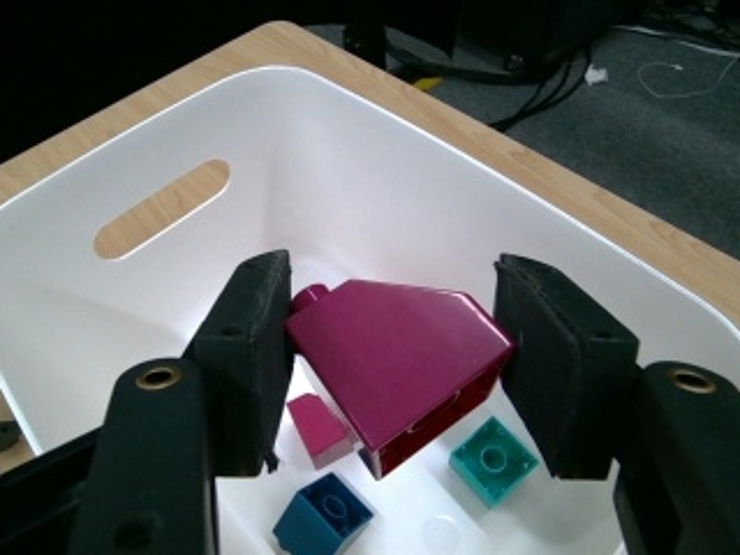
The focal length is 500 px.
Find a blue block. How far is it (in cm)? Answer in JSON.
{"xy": [322, 514], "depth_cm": 24.6}
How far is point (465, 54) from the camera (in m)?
1.612
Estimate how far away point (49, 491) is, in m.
0.066
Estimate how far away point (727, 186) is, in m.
1.253
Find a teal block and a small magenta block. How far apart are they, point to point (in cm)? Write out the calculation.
Teal block: at (491, 459), depth ≈ 25.8 cm
Small magenta block: at (317, 426), depth ≈ 26.1 cm
Gap in the image plane ≈ 9.1 cm
Depth gap = 26.1 − 25.8 = 0.3 cm
Straight-line distance = √(gap in the image plane² + depth gap²) = √(9.1² + 0.3²) = 9.1 cm
